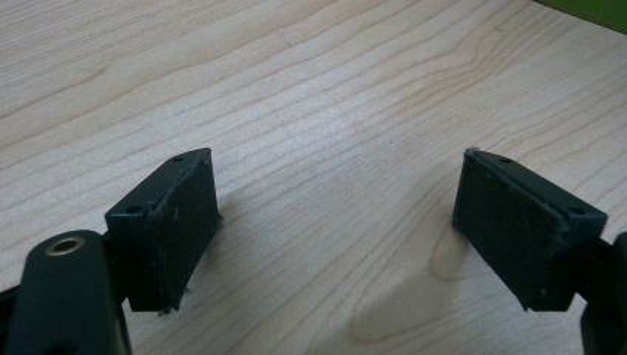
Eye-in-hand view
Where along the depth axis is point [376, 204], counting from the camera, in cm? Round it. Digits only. 11
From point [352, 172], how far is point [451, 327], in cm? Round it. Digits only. 6
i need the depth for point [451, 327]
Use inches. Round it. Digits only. 4
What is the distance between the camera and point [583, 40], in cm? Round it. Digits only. 14
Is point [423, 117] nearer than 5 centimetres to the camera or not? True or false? False
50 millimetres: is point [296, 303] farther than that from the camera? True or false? True
